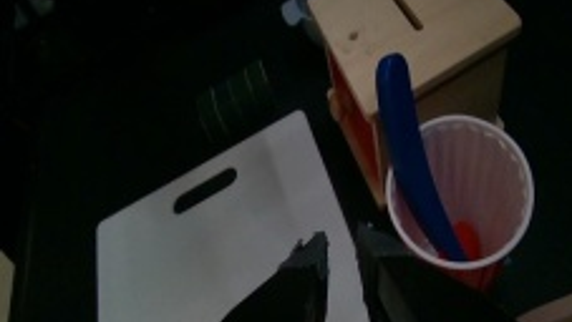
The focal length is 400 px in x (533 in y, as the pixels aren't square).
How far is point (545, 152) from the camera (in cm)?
39.8
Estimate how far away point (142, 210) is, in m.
0.480
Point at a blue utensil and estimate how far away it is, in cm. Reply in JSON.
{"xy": [404, 119], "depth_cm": 25.9}
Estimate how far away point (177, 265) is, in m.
0.430
